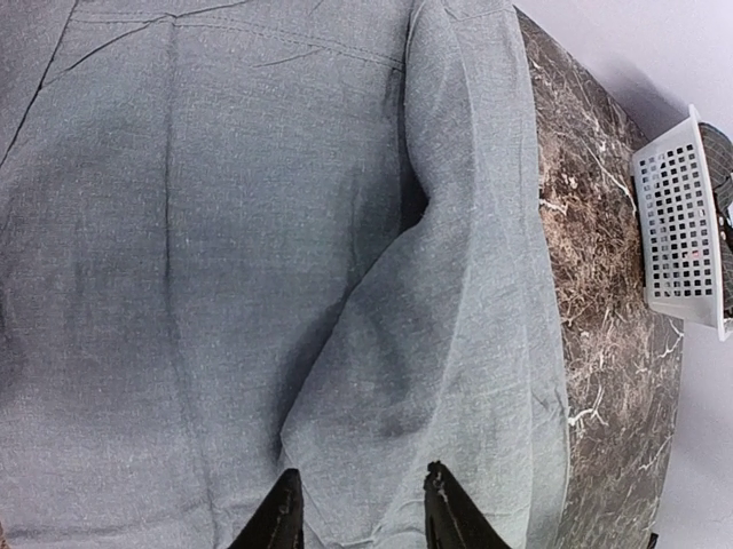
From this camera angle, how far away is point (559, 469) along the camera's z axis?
23.9cm

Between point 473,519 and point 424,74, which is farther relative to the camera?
point 424,74

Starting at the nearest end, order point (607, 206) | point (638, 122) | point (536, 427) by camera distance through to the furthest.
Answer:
1. point (536, 427)
2. point (607, 206)
3. point (638, 122)

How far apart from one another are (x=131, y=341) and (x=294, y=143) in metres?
0.108

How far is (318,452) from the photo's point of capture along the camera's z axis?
13.9 centimetres

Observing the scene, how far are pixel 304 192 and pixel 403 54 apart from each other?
10.9 centimetres

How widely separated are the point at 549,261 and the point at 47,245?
0.280 metres

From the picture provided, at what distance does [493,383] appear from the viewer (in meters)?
0.156

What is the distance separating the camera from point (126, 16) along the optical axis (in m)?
0.128

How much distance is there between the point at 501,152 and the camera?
0.222 m

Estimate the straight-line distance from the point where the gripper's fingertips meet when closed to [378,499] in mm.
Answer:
57

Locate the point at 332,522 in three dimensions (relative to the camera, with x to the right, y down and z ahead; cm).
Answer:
(-1.0, 10.3, 14.2)

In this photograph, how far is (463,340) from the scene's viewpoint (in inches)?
6.00

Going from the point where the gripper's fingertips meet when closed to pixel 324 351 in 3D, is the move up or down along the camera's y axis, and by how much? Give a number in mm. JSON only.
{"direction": "up", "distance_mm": 23}

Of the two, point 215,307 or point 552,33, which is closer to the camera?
point 215,307

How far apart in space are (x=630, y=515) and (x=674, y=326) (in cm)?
29.0

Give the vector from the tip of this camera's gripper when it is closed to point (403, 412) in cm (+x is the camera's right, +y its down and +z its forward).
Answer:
(1.5, -0.5, 4.3)

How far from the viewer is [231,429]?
142 millimetres

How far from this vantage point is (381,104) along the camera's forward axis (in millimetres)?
195

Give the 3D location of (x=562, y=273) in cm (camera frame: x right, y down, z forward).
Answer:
(16.1, -0.1, 27.7)

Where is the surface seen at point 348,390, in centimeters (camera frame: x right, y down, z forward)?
(-0.3, 4.3, 14.3)

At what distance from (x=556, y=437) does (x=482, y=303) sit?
0.167 m

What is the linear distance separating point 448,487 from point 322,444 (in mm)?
72

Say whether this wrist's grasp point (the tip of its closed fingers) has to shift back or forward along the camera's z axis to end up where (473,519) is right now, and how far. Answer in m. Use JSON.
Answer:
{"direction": "back", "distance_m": 0.028}

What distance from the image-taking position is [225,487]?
0.450ft

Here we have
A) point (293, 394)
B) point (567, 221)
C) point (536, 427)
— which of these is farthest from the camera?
point (567, 221)

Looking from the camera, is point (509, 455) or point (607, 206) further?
point (607, 206)
